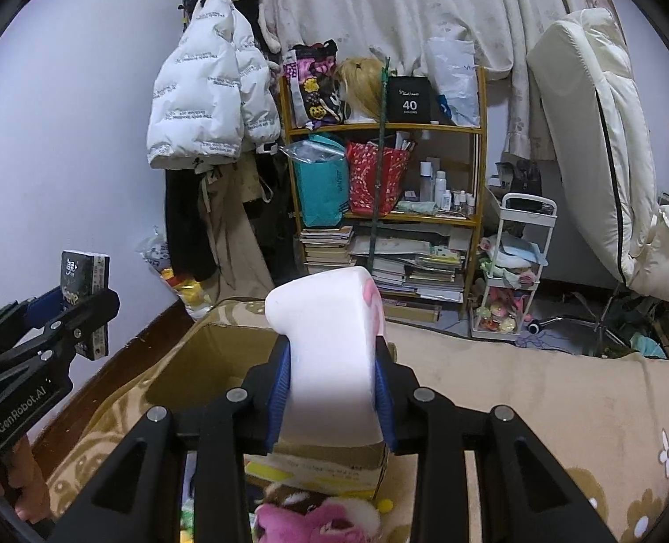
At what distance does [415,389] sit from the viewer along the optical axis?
0.077m

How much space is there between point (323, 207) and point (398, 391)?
3.009 ft

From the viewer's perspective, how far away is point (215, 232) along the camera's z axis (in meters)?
0.992

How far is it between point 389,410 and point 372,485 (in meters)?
0.185

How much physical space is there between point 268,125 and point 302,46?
0.317 metres

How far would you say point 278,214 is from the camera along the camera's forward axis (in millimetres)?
1134

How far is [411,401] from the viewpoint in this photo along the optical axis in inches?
2.83

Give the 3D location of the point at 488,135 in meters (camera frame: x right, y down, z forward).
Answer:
(0.647, -0.568, 0.903)

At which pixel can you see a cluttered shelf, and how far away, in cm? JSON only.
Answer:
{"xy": [385, 193], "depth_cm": 90.3}

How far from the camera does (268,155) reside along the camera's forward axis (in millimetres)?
1065

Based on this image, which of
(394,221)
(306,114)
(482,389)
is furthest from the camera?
(394,221)

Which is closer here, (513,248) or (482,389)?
(482,389)

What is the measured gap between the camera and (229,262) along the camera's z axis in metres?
1.081

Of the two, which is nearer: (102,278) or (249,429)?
(249,429)

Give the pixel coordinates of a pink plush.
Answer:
(323,524)

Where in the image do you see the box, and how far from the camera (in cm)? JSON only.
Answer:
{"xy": [199, 365], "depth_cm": 31.0}

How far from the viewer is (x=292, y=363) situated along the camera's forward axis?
0.354 feet

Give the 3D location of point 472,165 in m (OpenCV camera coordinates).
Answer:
(0.558, -0.427, 0.936)

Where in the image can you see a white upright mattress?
(596, 136)

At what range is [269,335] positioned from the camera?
31.1 centimetres

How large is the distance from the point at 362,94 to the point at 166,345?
138.0 cm

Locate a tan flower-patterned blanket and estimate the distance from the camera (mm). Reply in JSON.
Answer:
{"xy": [530, 405], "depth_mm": 280}
